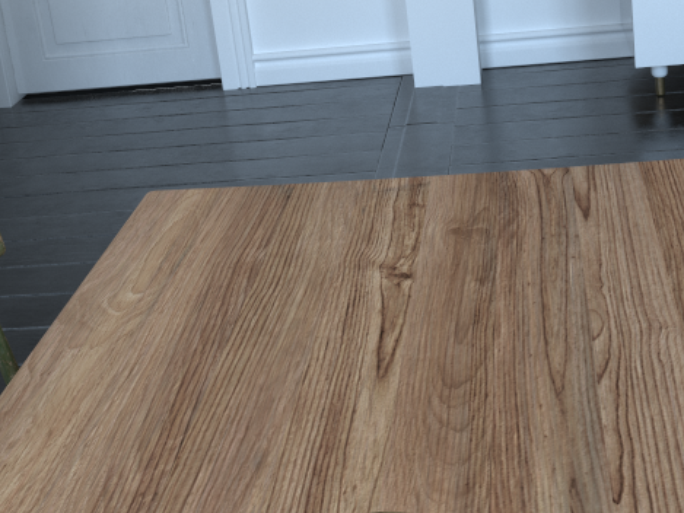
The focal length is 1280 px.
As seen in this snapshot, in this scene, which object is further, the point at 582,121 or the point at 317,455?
the point at 582,121

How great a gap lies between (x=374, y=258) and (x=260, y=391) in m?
0.27

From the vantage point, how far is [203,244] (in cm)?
140

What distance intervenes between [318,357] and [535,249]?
0.92 ft

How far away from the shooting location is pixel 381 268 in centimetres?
129

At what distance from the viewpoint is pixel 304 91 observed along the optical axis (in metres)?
4.46

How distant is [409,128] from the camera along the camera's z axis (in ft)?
12.9

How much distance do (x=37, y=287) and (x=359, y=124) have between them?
1273 millimetres

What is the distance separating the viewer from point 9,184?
3.91 metres

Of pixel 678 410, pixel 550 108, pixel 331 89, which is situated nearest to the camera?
pixel 678 410

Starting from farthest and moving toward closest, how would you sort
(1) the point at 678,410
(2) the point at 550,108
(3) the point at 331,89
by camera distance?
(3) the point at 331,89 > (2) the point at 550,108 > (1) the point at 678,410

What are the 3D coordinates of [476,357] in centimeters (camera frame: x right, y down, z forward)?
(11, 8, 111)

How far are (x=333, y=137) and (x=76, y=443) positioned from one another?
2942mm

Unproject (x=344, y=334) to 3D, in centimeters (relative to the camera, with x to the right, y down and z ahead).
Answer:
(0, 7, 117)

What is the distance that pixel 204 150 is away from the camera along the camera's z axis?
3976 millimetres

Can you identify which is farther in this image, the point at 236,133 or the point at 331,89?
the point at 331,89

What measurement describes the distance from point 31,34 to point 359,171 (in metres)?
1.67

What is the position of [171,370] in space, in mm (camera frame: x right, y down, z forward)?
(-149, 98, 1147)

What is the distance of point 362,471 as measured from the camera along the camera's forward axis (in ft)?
3.19

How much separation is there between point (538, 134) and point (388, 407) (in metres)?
2.79

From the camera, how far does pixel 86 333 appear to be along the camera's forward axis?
123 cm

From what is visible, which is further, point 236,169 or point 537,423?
point 236,169

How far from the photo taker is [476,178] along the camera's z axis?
4.90 feet
